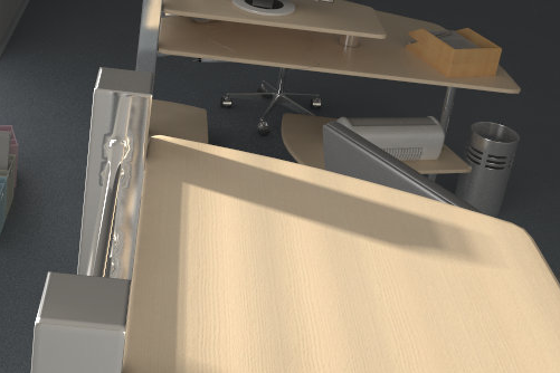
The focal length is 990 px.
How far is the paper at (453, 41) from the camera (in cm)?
395.2
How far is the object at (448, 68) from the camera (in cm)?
396.6
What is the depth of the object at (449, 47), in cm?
394.5
